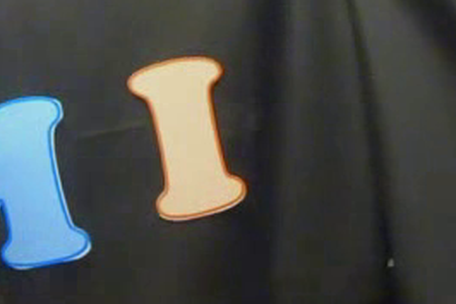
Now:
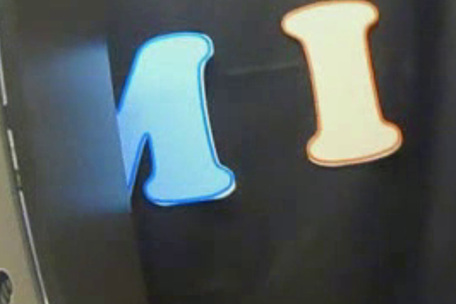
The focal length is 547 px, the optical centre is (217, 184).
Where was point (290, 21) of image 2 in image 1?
[137, 80]
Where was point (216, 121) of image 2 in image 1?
[68, 183]
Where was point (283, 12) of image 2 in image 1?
[130, 72]
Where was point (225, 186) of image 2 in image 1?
[81, 247]
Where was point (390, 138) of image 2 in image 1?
[234, 190]
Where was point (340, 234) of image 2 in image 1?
[191, 282]
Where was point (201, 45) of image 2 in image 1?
[51, 109]
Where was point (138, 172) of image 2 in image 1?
out of view
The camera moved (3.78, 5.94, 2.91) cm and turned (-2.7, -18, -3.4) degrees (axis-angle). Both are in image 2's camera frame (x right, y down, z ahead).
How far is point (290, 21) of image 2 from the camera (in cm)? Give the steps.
In image 1: (137, 80)
Lens distortion: too large to triangulate
Depth by eye ≈ 85.4 cm
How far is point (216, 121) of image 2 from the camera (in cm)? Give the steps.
In image 1: (68, 183)
Lens distortion: too large to triangulate
Depth by eye ≈ 86.0 cm
